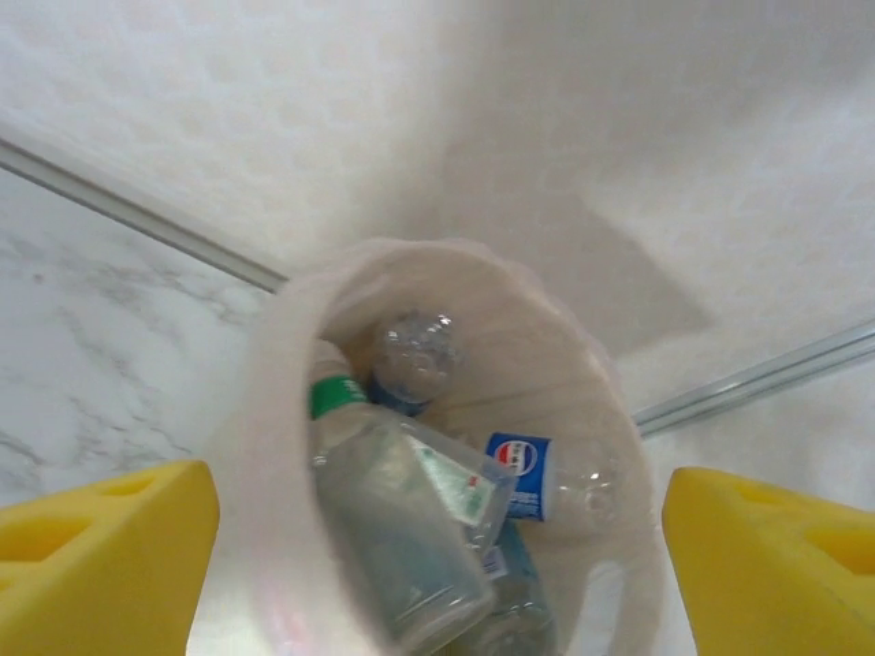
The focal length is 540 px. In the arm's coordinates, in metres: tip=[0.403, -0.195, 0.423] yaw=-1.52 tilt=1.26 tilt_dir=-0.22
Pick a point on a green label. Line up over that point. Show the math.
Green label: pixel (332, 392)
Going straight down, the gripper lands at: (36, 654)
Offset right in the image: about 0.052 m
Offset up in the image: about 0.104 m
Image right, in the arm's axes = (cos(yaw), sin(yaw)) = (cos(-1.52), sin(-1.52)) = (0.051, -0.999)
Image up, in the arm's axes = (-sin(yaw), cos(yaw)) = (0.999, 0.051)
Move = offset right * image right + offset up * image up = 0.052 * (0.051, -0.999) + 0.104 * (0.999, 0.051) = (0.107, -0.047) m
Goal = tip + move = (0.403, -0.195) + (0.107, -0.047) = (0.510, -0.242) m
Length of the move = sqrt(0.107^2 + (-0.047)^2) = 0.117 m
Lined up already (within 0.02 m)? 0.117 >= 0.02, so no
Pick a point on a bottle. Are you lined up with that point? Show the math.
Bottle: pixel (417, 356)
Going straight down, the gripper lands at: (36, 654)
Offset right in the image: about 0.111 m
Offset up in the image: about 0.158 m
Image right, in the arm's axes = (cos(yaw), sin(yaw)) = (cos(-1.52), sin(-1.52)) = (0.051, -0.999)
Image up, in the arm's axes = (-sin(yaw), cos(yaw)) = (0.999, 0.051)
Move = offset right * image right + offset up * image up = 0.111 * (0.051, -0.999) + 0.158 * (0.999, 0.051) = (0.164, -0.103) m
Goal = tip + move = (0.403, -0.195) + (0.164, -0.103) = (0.567, -0.298) m
Length of the move = sqrt(0.164^2 + (-0.103)^2) = 0.194 m
Lined up (within 0.02 m)? 0.194 >= 0.02, so no
